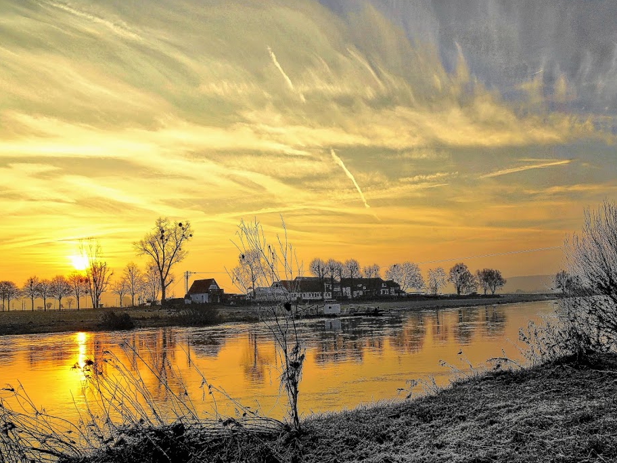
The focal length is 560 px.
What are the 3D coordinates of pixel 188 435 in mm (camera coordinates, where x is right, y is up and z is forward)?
(-1350, -2294, 6309)

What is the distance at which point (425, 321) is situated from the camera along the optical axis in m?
45.3

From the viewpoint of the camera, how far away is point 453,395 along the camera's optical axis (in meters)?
8.35

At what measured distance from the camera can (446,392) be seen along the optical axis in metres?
9.00

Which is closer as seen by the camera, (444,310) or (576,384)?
(576,384)

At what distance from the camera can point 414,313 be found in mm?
64321

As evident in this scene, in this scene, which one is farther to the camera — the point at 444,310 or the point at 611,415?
the point at 444,310

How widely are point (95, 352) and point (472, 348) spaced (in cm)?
1759

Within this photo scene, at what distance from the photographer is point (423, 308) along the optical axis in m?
78.2

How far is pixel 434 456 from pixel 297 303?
11.8 feet

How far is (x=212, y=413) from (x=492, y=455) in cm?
662

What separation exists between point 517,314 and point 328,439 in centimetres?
4887

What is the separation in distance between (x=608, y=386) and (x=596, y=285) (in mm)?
5855

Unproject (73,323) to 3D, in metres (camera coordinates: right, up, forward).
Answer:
(-21.23, -8.35, 50.68)

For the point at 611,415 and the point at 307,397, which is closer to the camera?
the point at 611,415

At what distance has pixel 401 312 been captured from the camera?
6620 cm

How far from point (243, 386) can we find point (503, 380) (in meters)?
7.88

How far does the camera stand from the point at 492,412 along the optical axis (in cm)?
697

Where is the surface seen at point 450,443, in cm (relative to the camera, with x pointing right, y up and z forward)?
(147, -220, 582)

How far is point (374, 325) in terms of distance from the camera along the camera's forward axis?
140 feet

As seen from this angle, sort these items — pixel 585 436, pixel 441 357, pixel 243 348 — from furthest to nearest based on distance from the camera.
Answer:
1. pixel 243 348
2. pixel 441 357
3. pixel 585 436

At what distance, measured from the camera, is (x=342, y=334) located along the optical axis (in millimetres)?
34102

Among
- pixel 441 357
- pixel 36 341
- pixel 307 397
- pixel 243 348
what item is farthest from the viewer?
pixel 36 341
